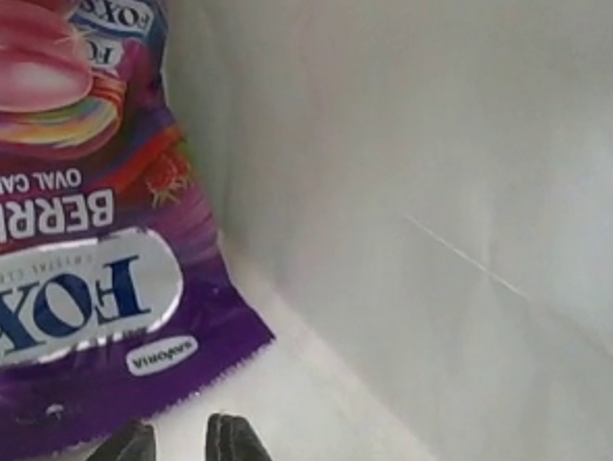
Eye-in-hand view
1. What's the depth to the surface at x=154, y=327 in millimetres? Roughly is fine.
around 223mm
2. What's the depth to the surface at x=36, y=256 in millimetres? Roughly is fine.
around 204mm
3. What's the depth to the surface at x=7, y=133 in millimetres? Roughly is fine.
around 203mm
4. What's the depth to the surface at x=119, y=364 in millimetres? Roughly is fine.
around 216mm
